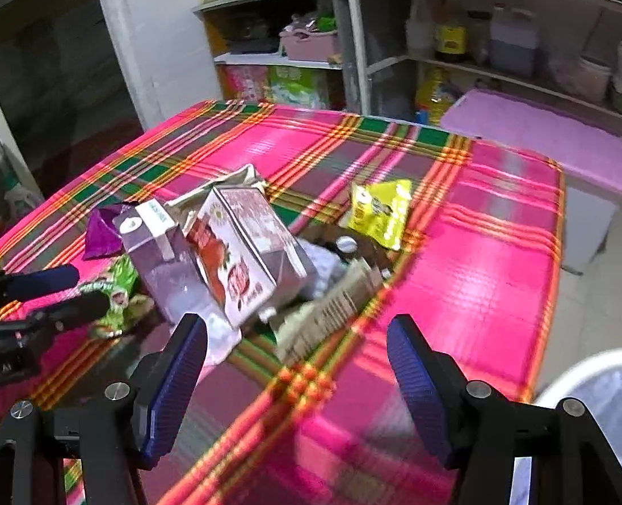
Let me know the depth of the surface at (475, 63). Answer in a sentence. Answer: In this image, the depth of the surface at (475, 63) is roughly 37.0 in.
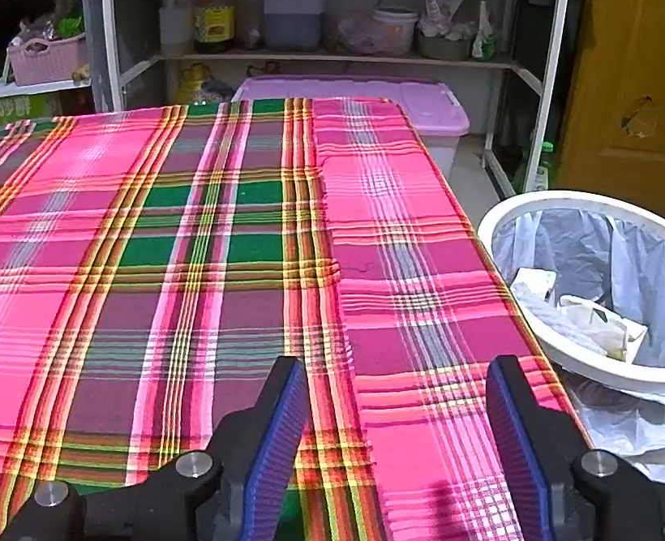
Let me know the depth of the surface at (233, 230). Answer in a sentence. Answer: In this image, the depth of the surface at (233, 230) is roughly 13.8 in.
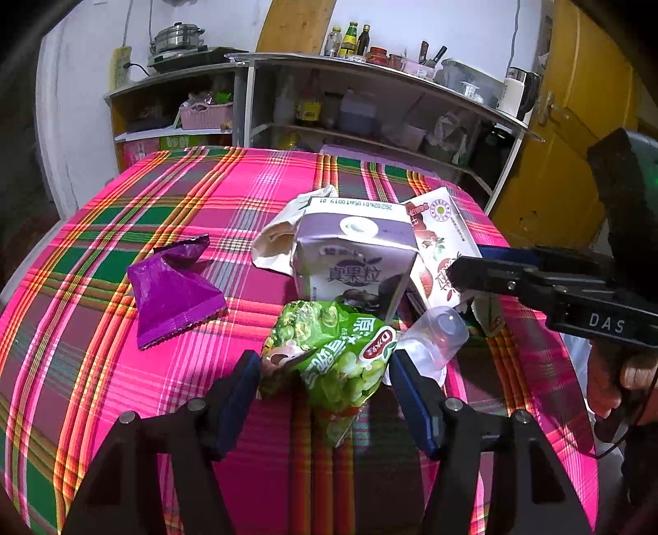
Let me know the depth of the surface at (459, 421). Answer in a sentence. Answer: In this image, the depth of the surface at (459, 421) is roughly 2.5 in.
